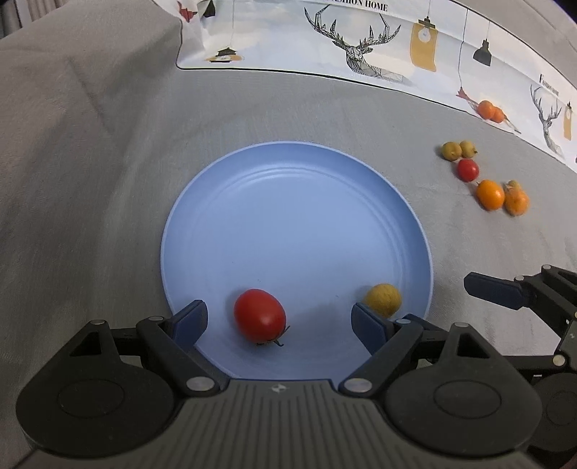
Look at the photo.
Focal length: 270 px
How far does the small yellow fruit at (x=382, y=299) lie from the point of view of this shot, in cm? Approximately 16.9 cm.
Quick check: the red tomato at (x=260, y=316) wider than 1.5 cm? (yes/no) Yes
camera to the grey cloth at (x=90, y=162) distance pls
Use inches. 6.3 in or so.
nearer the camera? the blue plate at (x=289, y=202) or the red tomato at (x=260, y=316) The red tomato is nearer.
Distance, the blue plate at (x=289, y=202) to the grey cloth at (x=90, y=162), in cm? 16.3 cm
